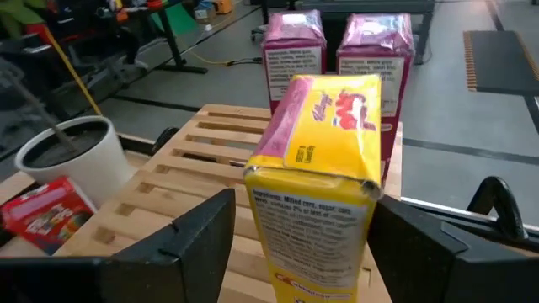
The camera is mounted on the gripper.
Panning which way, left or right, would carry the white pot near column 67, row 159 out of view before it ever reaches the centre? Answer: Right.
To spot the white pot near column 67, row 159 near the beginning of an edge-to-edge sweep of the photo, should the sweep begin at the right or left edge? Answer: Left.
